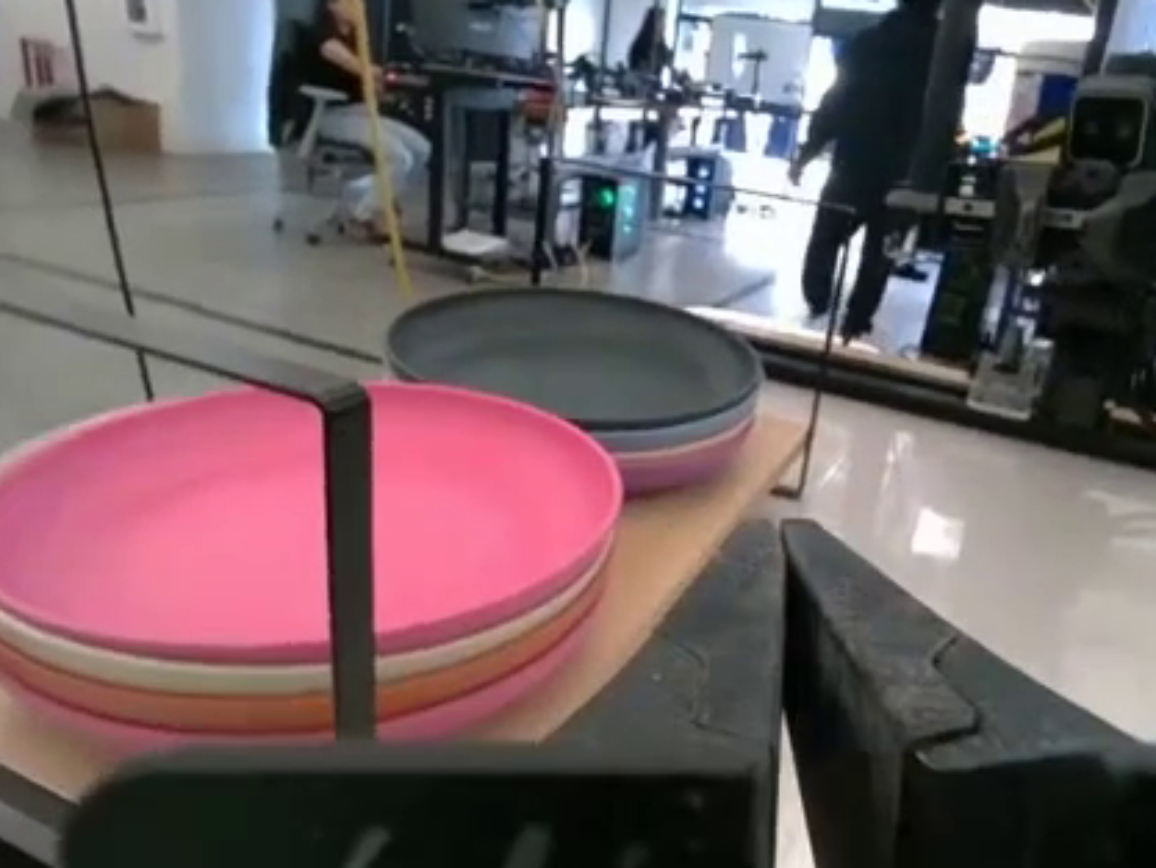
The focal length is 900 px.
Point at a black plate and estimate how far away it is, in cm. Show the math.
Position in the image: (600, 356)
Edge pixels: (392, 327), (756, 388)
Size in the image = √((756 - 392)² + (388 - 327)²) = 369 px
Real size ≈ 19.1 cm
Depth = focal length · real size / size in the image = 900 · 19.1 / 369 = 46.6 cm
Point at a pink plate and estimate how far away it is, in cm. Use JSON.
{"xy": [131, 533], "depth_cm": 27.1}
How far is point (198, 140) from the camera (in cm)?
546.4
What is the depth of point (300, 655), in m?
0.197
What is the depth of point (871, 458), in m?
0.634
